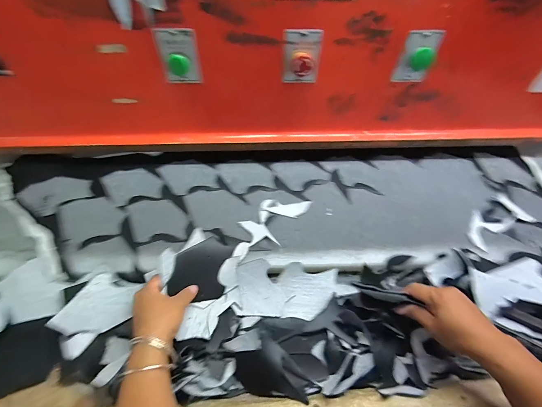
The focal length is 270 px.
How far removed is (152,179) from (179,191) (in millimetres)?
75

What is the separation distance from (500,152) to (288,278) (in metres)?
0.624

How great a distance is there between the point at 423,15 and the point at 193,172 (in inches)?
20.02

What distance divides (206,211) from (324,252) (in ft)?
0.813

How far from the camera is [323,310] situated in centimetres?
47.7

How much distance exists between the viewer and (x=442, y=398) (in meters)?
0.372

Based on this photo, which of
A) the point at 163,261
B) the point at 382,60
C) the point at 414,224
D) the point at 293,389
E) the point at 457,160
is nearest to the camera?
the point at 293,389

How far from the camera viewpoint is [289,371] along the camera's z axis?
0.390m

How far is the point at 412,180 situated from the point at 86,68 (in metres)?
0.735

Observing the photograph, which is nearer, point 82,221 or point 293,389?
point 293,389

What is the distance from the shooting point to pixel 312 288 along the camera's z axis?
1.636 ft

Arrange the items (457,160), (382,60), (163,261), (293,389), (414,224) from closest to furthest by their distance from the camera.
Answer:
(293,389), (163,261), (382,60), (414,224), (457,160)

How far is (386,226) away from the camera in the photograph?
0.556m

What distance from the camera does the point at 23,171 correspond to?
59.1 cm

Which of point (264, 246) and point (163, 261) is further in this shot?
point (264, 246)

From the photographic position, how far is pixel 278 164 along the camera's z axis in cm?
64.4

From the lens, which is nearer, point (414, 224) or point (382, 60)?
point (382, 60)

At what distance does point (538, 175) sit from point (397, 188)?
0.353 m

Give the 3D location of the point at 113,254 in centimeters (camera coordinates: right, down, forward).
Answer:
(-29.0, 9.3, 49.4)

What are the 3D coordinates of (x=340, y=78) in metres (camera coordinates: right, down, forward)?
(0.134, -0.239, 0.520)

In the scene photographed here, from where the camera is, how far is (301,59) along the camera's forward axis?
45.9cm

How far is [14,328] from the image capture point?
0.439 meters

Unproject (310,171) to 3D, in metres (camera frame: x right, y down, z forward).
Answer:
(0.094, -0.075, 0.638)
